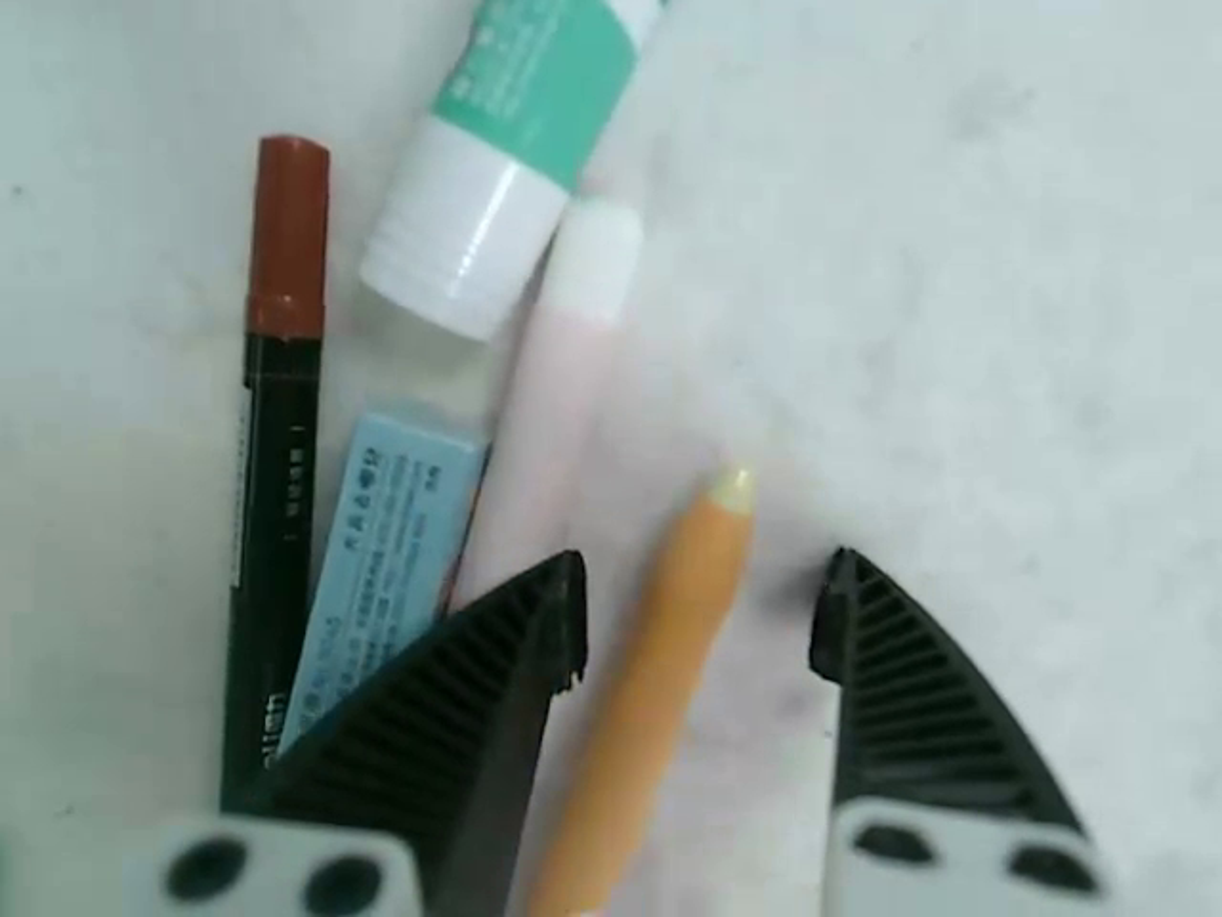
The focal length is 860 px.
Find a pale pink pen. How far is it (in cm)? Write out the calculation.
Pixel: (545, 423)
Edges: (506, 398), (594, 422)
Size in pixels = √((594 - 506)² + (422 - 398)²) = 91 px
Physical size ≈ 1.4 cm
Depth = focal length × physical size / size in pixels = 860 × 1.4 / 91 = 13.2 cm
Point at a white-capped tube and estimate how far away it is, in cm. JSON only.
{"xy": [506, 134], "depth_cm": 11.7}
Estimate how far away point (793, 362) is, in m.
0.13
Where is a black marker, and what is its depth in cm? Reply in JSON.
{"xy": [270, 497], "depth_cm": 13.5}
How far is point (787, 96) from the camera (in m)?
0.13
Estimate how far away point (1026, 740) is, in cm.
9.3
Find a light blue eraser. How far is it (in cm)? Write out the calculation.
Pixel: (373, 545)
Edges: (320, 579), (439, 607)
Size in pixels = √((439 - 320)² + (607 - 579)²) = 122 px
Physical size ≈ 1.9 cm
Depth = focal length × physical size / size in pixels = 860 × 1.9 / 122 = 13.4 cm
